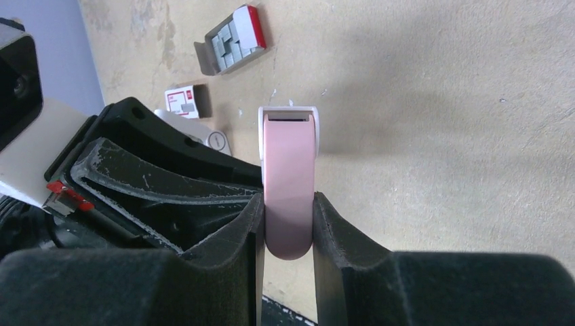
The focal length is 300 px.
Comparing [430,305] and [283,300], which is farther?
[283,300]

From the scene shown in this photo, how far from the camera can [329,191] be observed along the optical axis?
25.3 centimetres

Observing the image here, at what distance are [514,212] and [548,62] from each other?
8.1 cm

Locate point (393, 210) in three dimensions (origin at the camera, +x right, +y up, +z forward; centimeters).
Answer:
(7.4, -3.1, 21.8)

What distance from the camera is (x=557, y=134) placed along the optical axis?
5.75 inches

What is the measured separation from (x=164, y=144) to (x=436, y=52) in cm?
16.5

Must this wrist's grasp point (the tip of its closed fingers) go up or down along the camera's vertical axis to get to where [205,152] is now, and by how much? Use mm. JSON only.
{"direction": "up", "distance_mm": 24}

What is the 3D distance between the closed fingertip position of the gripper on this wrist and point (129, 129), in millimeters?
91

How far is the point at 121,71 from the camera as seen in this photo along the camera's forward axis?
476 millimetres

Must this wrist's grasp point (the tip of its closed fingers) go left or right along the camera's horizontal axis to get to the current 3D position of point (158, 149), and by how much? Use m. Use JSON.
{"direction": "left", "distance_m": 0.073}

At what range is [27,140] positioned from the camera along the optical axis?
0.418ft

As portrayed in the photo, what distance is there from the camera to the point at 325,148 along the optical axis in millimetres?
244

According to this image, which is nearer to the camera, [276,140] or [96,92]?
[276,140]

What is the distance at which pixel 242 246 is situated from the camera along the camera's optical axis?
0.080m

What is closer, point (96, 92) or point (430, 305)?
point (430, 305)

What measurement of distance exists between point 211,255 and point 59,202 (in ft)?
0.319

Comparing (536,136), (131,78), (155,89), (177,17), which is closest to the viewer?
(536,136)

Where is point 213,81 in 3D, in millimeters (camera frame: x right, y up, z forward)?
(-86, 94, 321)

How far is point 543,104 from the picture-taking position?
0.147m

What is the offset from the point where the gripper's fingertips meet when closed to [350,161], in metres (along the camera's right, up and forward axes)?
(0.047, 0.020, 0.082)

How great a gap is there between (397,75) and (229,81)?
176mm

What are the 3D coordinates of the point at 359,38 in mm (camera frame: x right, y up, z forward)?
(45, 89, 201)

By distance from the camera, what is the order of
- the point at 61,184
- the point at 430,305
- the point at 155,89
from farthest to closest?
1. the point at 155,89
2. the point at 61,184
3. the point at 430,305

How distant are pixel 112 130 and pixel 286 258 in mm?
111

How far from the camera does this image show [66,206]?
0.418ft

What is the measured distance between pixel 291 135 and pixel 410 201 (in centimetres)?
12.2

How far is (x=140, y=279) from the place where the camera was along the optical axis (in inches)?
1.28
